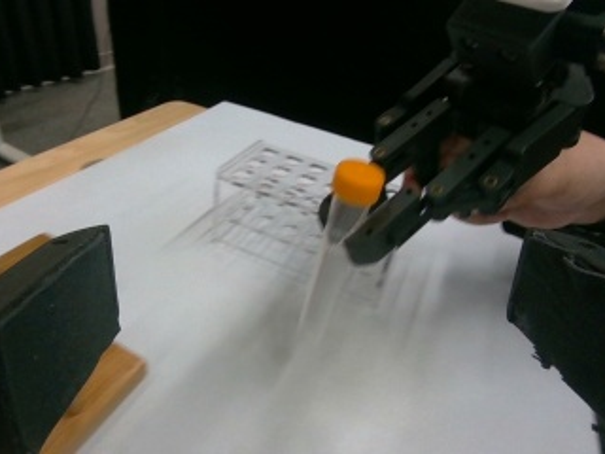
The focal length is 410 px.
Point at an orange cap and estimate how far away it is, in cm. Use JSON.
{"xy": [358, 178], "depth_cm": 17.1}
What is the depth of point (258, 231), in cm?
37.2
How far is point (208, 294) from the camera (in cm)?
32.4
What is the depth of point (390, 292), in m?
0.349
